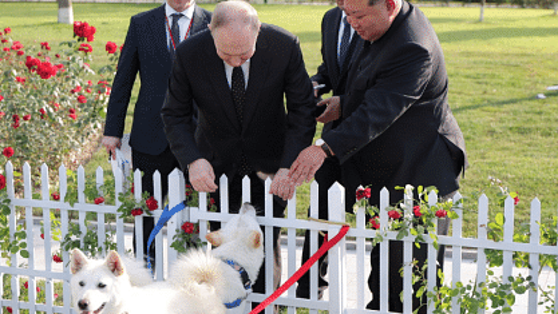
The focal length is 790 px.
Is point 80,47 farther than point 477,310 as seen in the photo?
Yes

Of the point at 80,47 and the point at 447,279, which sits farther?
the point at 80,47

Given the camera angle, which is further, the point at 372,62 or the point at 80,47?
the point at 80,47

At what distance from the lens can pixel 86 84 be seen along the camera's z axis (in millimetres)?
8286

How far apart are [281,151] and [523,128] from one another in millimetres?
7265

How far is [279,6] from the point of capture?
34874mm

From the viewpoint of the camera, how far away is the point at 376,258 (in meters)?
4.30

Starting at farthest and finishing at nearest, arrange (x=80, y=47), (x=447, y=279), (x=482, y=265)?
(x=80, y=47) → (x=447, y=279) → (x=482, y=265)

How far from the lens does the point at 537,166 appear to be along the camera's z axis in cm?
875

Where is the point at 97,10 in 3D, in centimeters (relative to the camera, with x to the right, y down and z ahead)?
(-696, -564, 3001)

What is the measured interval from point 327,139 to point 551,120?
8.20 metres

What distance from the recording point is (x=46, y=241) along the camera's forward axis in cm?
419

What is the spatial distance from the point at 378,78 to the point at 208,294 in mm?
1354

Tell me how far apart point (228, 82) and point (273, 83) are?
0.77ft

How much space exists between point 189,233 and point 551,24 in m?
24.9

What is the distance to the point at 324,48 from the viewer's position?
481cm

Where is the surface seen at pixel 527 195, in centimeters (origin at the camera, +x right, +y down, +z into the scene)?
(232, 36, 762)

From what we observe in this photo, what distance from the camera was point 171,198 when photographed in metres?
4.10

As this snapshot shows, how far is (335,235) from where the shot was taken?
383cm

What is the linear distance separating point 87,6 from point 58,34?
1254 centimetres

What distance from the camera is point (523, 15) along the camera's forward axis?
3144 cm

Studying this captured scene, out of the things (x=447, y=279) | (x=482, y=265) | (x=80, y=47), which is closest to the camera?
(x=482, y=265)

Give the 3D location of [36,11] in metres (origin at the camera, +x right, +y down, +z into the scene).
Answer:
(-8.97, -5.41, 28.91)
